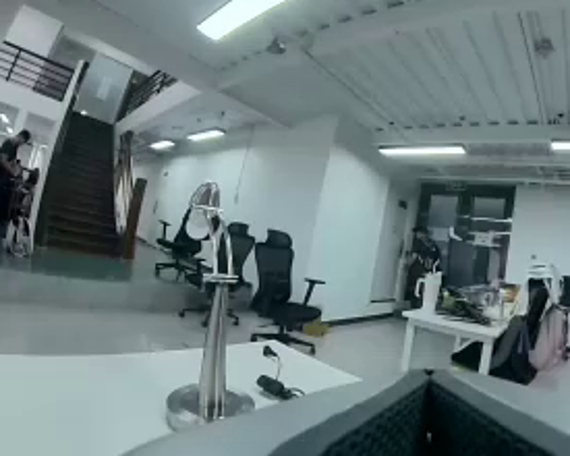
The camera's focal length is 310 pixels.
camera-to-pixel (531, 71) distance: 6 feet
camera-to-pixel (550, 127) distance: 8 feet
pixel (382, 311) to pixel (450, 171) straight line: 9 feet
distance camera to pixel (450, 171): 15 feet
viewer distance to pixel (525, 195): 12 feet
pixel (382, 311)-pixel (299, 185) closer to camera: pixel (299, 185)
